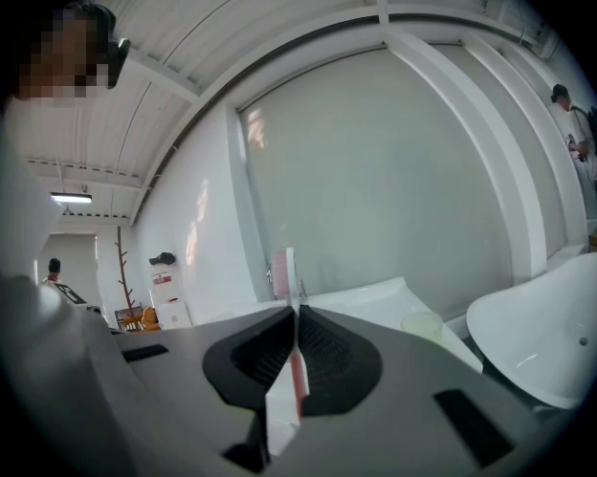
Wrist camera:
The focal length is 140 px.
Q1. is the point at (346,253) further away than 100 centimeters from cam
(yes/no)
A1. No.

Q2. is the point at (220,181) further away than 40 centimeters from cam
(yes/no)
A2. Yes.

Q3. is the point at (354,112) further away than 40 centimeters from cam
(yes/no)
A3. Yes.

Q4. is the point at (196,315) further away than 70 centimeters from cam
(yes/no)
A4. Yes.

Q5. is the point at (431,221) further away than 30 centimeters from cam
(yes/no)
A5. Yes.

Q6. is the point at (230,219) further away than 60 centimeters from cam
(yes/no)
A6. Yes.

